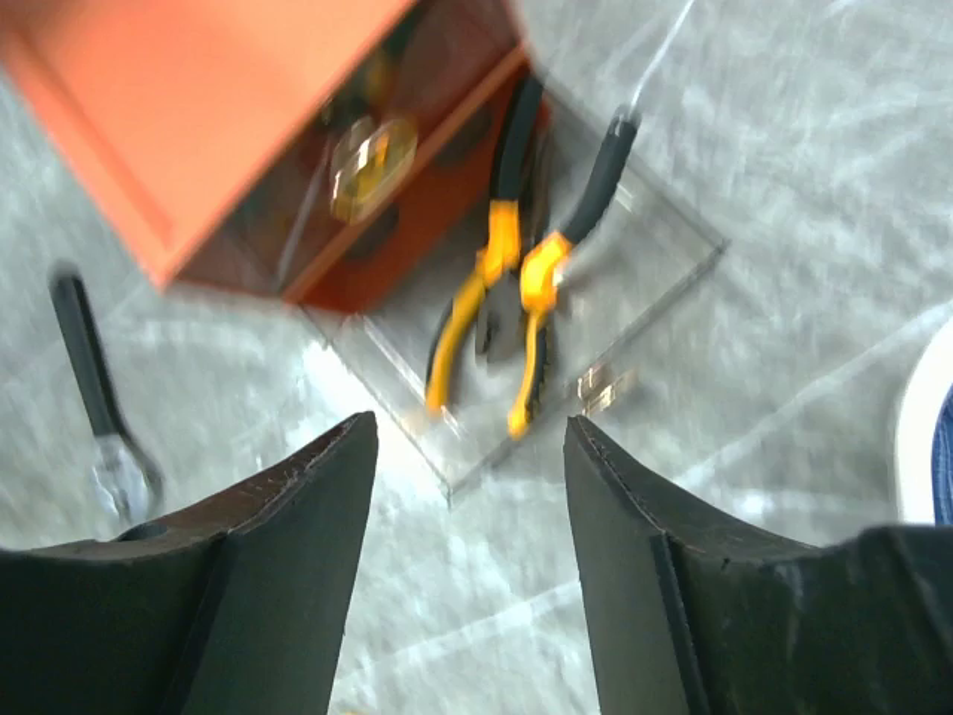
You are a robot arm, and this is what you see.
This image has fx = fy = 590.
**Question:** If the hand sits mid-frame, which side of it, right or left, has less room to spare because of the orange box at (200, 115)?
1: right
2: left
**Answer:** 2

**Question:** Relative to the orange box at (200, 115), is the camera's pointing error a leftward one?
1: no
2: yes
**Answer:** 1

